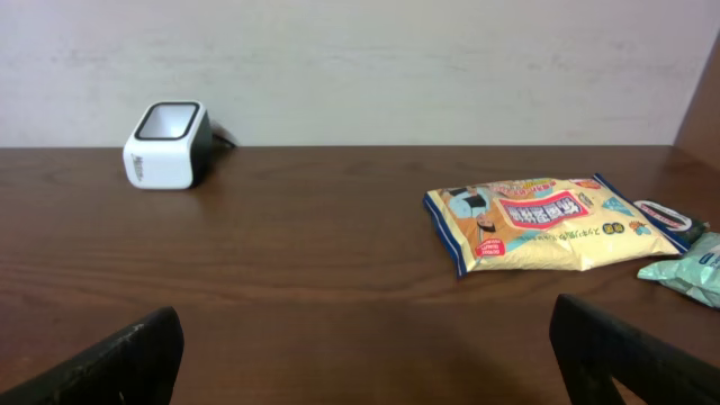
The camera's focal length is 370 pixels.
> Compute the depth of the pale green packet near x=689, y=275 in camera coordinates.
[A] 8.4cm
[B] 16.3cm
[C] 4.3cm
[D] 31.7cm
D
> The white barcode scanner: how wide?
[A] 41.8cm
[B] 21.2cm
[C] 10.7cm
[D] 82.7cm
C
